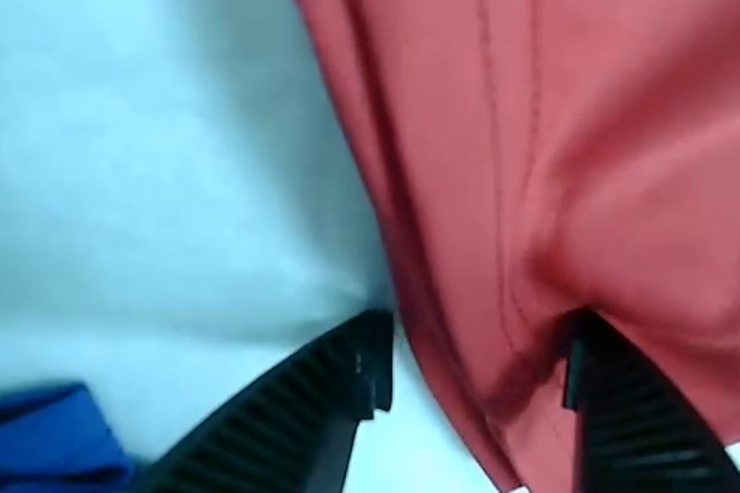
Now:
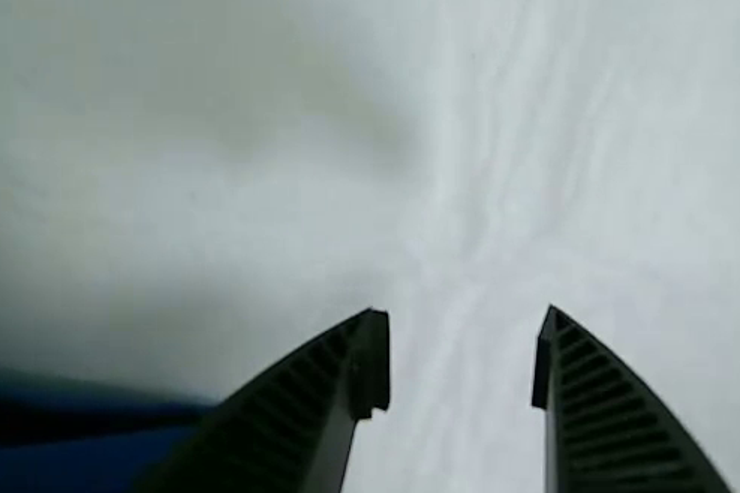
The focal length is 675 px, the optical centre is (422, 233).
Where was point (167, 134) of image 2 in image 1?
out of view
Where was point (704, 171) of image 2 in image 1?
out of view
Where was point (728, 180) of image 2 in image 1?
out of view
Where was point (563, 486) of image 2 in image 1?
on the gripper
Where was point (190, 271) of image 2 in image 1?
out of view
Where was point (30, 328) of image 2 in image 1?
out of view
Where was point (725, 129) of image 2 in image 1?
out of view
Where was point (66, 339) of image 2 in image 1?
out of view
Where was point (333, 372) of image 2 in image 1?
on the gripper
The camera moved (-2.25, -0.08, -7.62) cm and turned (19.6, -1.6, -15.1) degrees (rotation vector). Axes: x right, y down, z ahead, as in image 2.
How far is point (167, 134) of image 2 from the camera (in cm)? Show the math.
In image 1: out of view, so can't triangulate
Depth by eye: about 15.3 cm
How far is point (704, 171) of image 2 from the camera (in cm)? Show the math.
In image 1: out of view, so can't triangulate
Depth by eye: about 15.6 cm
